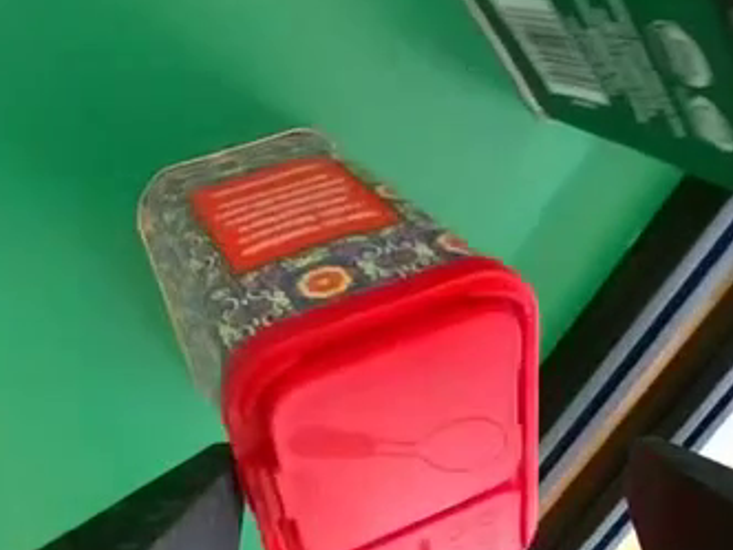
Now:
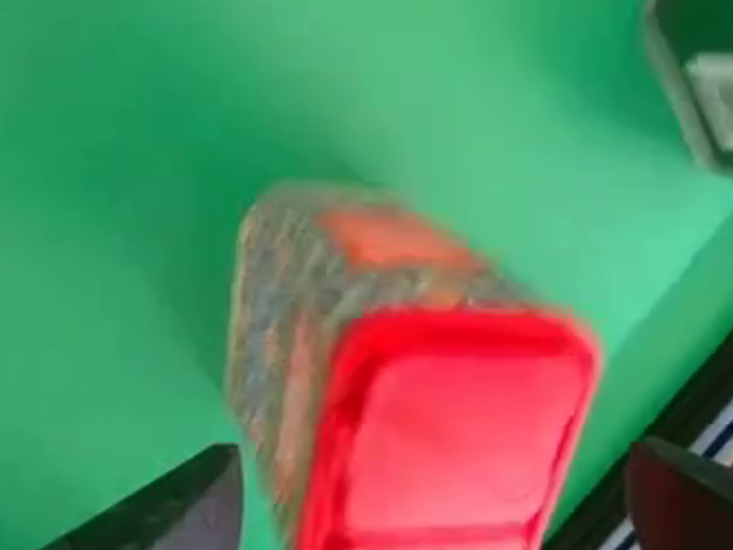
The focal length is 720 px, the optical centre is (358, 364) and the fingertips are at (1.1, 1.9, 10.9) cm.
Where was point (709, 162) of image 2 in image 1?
[541, 105]
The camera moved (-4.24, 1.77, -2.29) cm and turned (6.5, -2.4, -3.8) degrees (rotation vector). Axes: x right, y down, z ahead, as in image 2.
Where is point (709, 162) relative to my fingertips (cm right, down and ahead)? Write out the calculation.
Match in image 1: (541, 105)
Lens distortion: small
Corrected for the turn = (541, 105) rotated by (-6.5, 2.4, 3.8) degrees = (581, 205)
Shift in x = 581 - 709 = -128 px
Pixels from centre = 581 - 358 = 223 px
Depth = (focal length · move right - pixels from centre · move ahead) / shift = (720 · (-4.24) - 223 · (-2.29)) / (-128) = (-3052.8 - (-510.67)) / (-128) = -2542.13 / (-128) = 19.9 cm
Right of the camera ≈ 9.8 cm
Down from the camera ≈ -5.6 cm
Offset = (right, down, depth) - fingertips = (9.8, -5.6, 19.9) - (1.1, 1.9, 10.9) = (8.7, -7.5, 9.0) cm
Between the fingers? no
